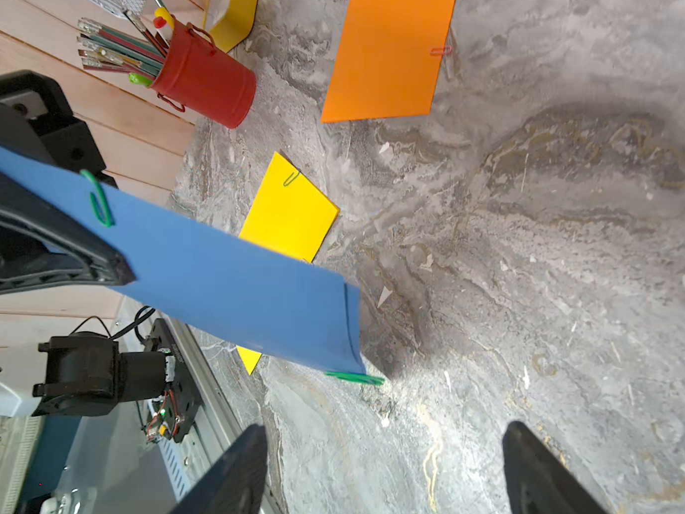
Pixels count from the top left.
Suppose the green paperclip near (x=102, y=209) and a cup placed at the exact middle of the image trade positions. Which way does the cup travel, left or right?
left
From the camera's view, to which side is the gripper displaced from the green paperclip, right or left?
right
